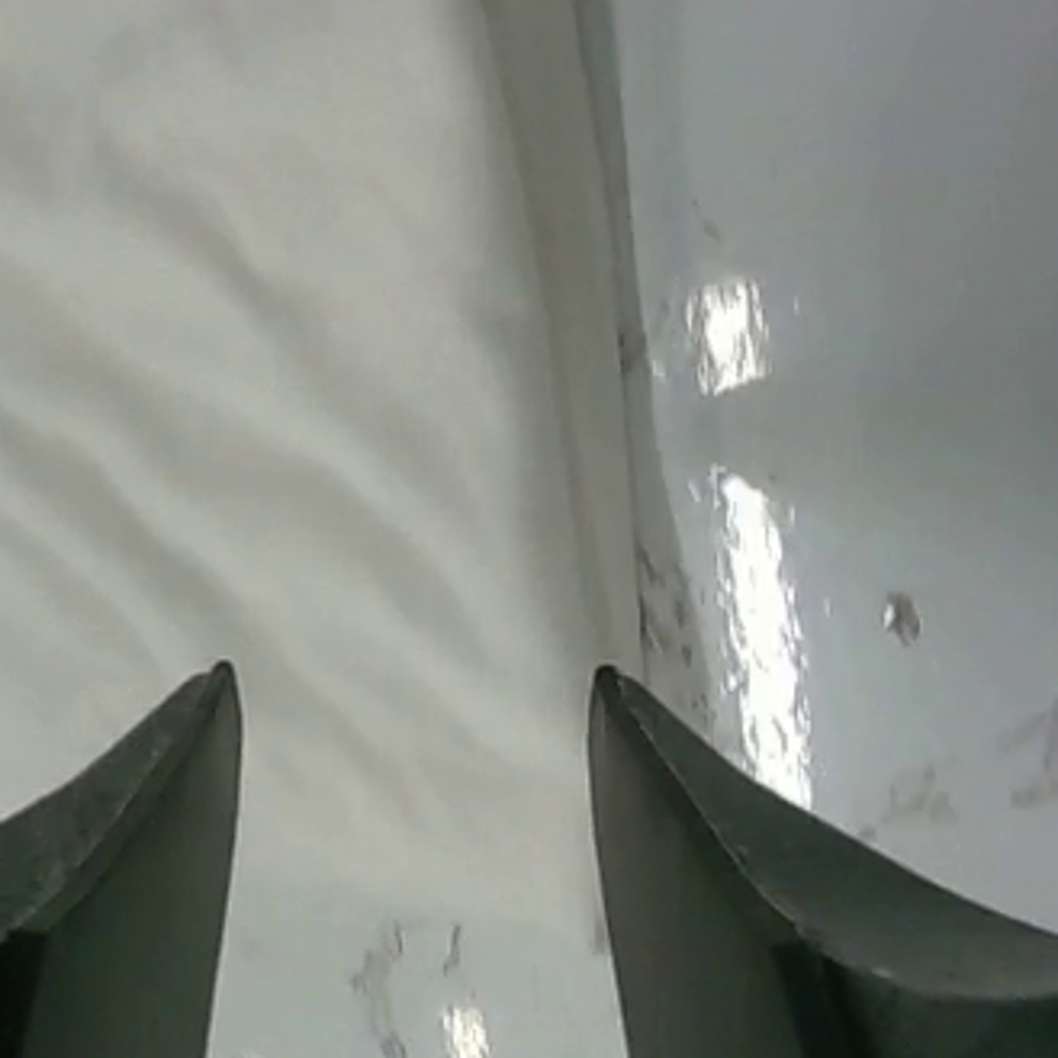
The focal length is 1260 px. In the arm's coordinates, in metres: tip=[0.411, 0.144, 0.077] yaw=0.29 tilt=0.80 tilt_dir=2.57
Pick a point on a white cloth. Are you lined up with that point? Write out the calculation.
White cloth: at (53, 91)
Spot straight below the gripper: (638, 563)
Gap right in the image ≈ -0.112 m
Gap up in the image ≈ 0.074 m
Image right, in the arm's axes = (cos(yaw), sin(yaw)) = (cos(0.29), sin(0.29)) = (0.958, 0.286)
Image up, in the arm's axes = (-sin(yaw), cos(yaw)) = (-0.286, 0.958)
Move = gap right · image right + gap up · image up = -0.112 · (0.958, 0.286) + 0.074 · (-0.286, 0.958) = (-0.128, 0.039) m
New position = tip + move = (0.411, 0.144) + (-0.128, 0.039) = (0.283, 0.183) m
Length of the move = √((-0.128)² + 0.039²) = 0.134 m
Lined up (within 0.02 m)? 0.134 ≥ 0.02, so no
